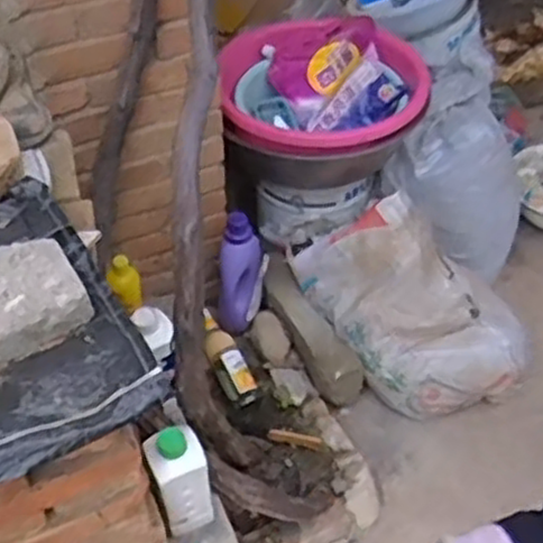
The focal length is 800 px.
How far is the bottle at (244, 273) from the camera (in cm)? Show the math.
Edges: (242, 211), (237, 335)
Physical size ≈ 26.9 cm
Apparent size = √((242 - 237)² + (335 - 211)²) = 124 px
Distance from the camera = focal length × physical size / apparent size = 800 × 26.9 / 124 = 173.5 cm
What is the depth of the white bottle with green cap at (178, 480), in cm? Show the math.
Edges: (165, 427), (199, 528)
Physical size ≈ 16.1 cm
Apparent size = √((199 - 165)² + (528 - 427)²) = 107 px
Distance from the camera = focal length × physical size / apparent size = 800 × 16.1 / 107 = 120.4 cm
